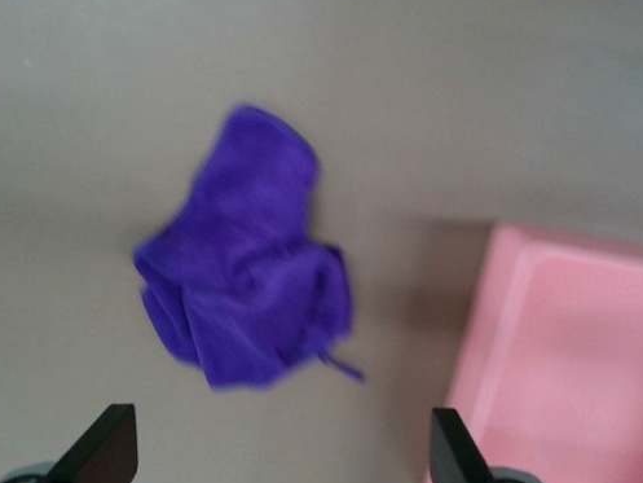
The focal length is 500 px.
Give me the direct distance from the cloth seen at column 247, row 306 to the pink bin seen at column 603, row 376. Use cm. 32.2 centimeters.
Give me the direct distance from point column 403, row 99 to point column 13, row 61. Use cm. 31.5 centimeters.
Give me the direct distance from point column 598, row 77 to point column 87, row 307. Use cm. 47.4 centimeters.
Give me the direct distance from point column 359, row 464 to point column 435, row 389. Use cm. 11.2 centimeters.
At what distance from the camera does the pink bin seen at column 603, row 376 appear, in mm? 447 millimeters.
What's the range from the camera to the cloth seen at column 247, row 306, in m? 0.406 meters.
